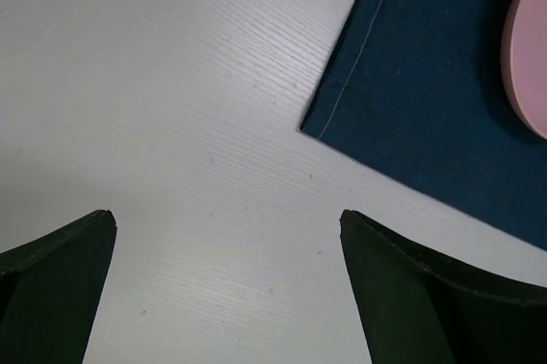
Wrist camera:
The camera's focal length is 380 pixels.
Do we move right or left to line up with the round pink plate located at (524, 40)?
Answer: right
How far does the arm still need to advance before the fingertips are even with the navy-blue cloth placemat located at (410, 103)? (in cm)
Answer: 18.6 cm
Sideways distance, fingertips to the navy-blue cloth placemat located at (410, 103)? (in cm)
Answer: 16.1 cm to the right
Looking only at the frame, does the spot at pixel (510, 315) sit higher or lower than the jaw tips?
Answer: lower
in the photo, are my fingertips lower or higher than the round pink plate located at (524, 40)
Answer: lower
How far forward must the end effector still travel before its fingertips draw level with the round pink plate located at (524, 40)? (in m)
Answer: 0.242 m
